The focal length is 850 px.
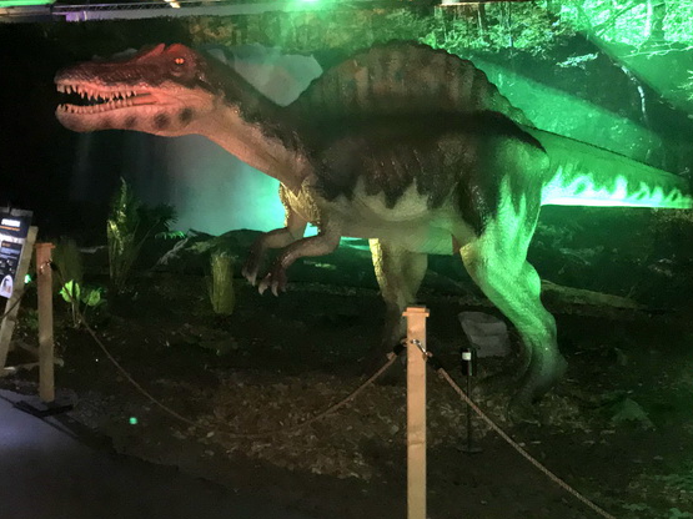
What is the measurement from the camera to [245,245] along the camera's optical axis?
8374 millimetres

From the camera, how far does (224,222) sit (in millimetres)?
8434

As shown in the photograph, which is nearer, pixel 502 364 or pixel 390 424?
pixel 390 424

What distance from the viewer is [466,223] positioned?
5249mm

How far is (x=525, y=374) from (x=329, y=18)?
11.8 feet

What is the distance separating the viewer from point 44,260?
524cm

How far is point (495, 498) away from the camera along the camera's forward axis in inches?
166

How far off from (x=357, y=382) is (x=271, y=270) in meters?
1.33

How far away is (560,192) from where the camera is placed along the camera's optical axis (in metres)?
5.66

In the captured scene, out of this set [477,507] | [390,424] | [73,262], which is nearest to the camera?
[477,507]

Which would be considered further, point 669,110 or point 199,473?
point 669,110

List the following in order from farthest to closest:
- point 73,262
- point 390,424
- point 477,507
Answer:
1. point 73,262
2. point 390,424
3. point 477,507

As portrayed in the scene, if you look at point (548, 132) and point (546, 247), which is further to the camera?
point (546, 247)

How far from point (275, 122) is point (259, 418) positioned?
5.83ft

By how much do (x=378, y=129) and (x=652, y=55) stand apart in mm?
2560

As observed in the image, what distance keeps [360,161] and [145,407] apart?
203 cm

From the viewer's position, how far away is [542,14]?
6.81m

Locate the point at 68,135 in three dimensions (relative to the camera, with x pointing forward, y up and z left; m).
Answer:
(8.73, 1.33, 2.97)

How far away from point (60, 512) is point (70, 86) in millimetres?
2210

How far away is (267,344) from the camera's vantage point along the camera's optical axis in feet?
22.1

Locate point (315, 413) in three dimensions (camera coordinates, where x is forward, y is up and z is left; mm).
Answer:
(5127, -916, 195)

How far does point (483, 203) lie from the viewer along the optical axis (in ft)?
16.8

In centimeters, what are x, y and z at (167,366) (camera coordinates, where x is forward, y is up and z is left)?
(610, -78, 130)
